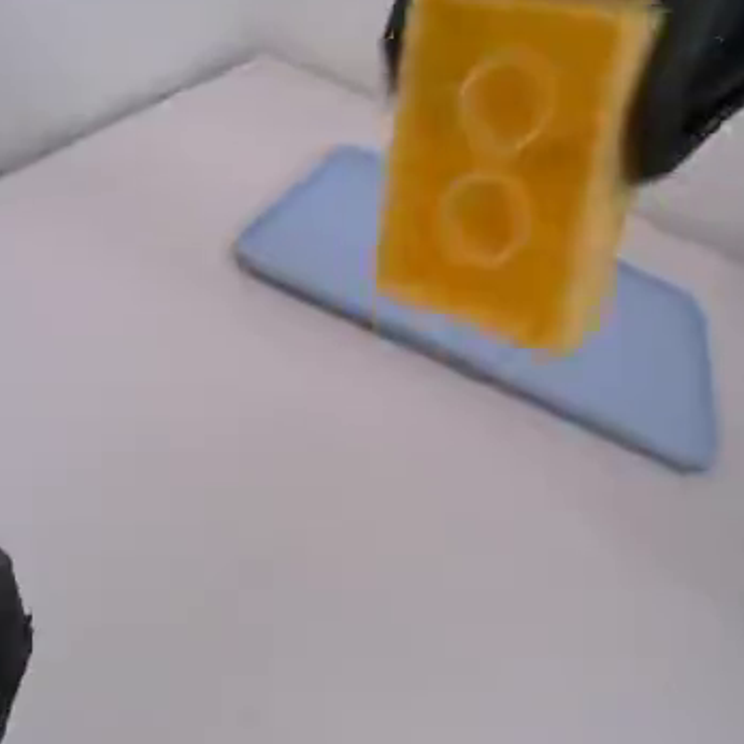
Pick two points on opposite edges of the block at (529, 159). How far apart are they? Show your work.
Real size ≈ 3.1 cm
Endpoints: (394, 137), (625, 176)
Apparent size = √((625 − 394)² + (176 − 137)²) = 234 px
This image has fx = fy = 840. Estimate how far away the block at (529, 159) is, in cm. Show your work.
Distance from the camera = focal length × real size / apparent size = 840 × 3.1 / 234 = 11.1 cm
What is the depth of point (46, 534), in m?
0.374
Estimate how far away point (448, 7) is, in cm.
10.9
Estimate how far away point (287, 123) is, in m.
0.842
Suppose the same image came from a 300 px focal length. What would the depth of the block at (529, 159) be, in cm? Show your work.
Distance from the camera = focal length × real size / apparent size = 300 × 3.1 / 234 = 4.0 cm
